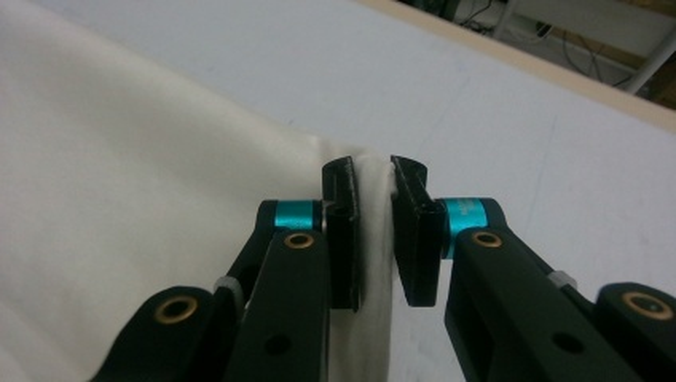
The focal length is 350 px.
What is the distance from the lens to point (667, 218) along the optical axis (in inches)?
8.05

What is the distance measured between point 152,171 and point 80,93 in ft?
0.251

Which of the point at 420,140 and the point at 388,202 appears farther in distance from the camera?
the point at 420,140

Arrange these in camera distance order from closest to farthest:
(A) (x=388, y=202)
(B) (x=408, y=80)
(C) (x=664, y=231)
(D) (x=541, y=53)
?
(A) (x=388, y=202), (C) (x=664, y=231), (B) (x=408, y=80), (D) (x=541, y=53)

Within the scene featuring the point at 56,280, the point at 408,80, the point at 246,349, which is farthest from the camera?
the point at 408,80

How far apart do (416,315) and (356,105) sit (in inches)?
5.57

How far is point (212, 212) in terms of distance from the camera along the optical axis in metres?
0.162

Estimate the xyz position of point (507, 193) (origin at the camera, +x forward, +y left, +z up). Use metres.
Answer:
(0.199, -0.098, -0.002)

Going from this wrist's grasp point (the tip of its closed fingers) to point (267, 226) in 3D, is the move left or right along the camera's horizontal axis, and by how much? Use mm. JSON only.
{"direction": "left", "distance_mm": 26}

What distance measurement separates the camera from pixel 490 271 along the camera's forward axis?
61 mm

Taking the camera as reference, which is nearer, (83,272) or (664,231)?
(83,272)

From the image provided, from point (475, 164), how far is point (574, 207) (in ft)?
0.197

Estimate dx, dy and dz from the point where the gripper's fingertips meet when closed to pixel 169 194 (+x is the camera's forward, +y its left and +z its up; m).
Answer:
(0.054, 0.089, 0.004)

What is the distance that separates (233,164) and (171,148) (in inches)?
1.46

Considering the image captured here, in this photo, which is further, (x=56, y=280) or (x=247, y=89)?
(x=247, y=89)

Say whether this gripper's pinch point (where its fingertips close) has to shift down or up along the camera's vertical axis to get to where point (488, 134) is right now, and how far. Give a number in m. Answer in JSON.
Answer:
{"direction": "up", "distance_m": 0.044}

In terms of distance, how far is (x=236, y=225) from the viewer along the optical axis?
16.0 cm

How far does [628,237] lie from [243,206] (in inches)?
8.22

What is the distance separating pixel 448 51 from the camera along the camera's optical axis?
30.2 centimetres

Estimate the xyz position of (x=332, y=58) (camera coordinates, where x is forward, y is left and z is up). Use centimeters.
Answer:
(26.8, 0.4, 10.3)

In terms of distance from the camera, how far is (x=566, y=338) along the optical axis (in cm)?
4.7

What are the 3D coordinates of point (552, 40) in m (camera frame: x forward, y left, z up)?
(1.812, -1.133, 0.792)

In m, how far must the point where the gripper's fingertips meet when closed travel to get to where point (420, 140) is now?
0.121

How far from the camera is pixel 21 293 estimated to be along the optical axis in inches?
5.02

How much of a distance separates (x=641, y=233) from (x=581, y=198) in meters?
0.035

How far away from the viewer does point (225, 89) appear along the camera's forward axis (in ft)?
0.738

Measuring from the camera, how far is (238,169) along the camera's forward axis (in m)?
0.169
